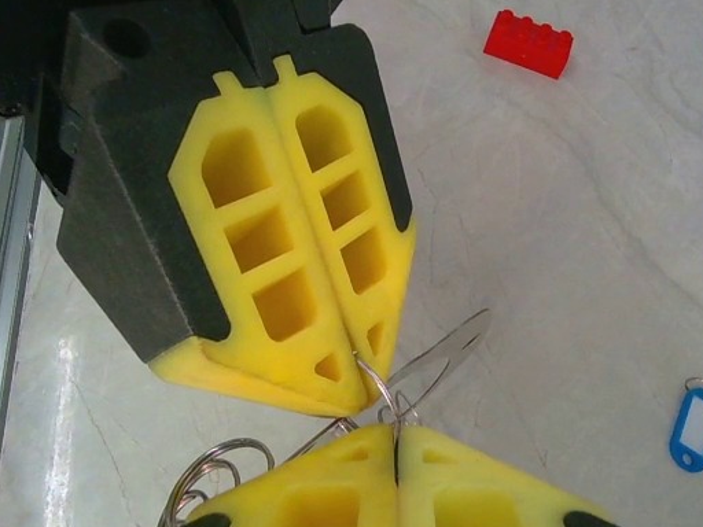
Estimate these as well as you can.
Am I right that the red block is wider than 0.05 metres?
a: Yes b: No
b

